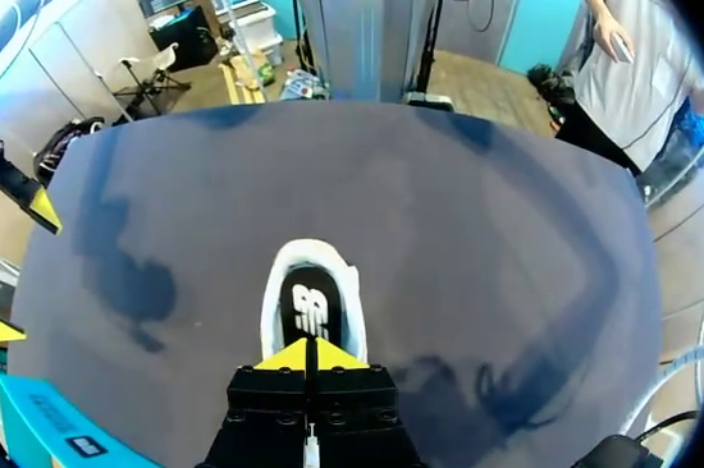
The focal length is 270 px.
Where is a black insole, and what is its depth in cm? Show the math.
Position in the image: (310, 294)
Endpoints: (280, 306), (342, 306)
Size in the image = 342 - 280 = 62 px
Real size ≈ 5.7 cm
Distance from the camera = focal length × real size / size in the image = 270 × 5.7 / 62 = 24.8 cm
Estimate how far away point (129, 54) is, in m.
1.47
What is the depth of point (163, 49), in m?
1.72
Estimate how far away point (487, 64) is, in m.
1.60
